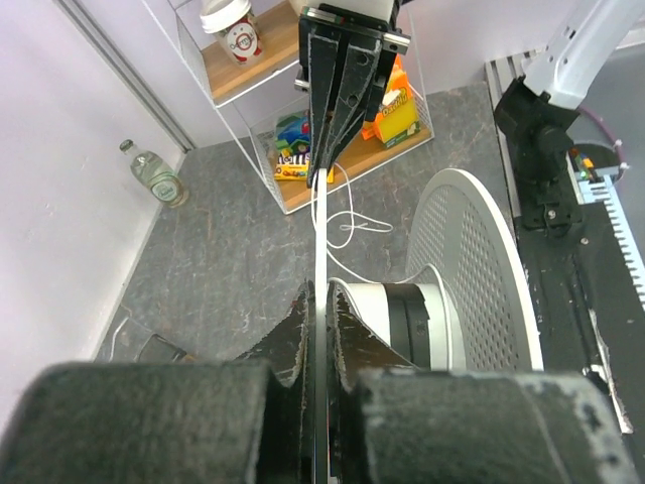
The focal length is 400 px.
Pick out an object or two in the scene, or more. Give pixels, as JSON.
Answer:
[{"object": "cable", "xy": [351, 214]}]

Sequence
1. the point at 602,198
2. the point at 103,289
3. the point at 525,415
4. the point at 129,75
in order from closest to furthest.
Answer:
the point at 525,415 < the point at 602,198 < the point at 103,289 < the point at 129,75

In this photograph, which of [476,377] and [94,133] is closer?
[476,377]

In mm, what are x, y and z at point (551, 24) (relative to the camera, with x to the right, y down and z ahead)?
(405, -396, 709)

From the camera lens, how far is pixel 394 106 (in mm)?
650

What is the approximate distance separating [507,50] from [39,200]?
895mm

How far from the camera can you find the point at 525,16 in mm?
703

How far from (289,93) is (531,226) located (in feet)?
1.73

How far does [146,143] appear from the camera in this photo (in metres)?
0.92

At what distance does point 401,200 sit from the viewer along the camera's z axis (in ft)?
2.14

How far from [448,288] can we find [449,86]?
0.74 metres

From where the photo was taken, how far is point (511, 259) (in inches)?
5.16

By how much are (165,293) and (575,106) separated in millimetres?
695

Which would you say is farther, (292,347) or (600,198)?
(600,198)

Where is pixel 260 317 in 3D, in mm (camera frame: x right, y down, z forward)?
(-107, 116, 619)

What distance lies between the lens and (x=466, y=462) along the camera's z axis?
0.03 metres

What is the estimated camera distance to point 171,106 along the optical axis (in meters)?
0.94

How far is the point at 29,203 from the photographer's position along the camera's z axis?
657 mm
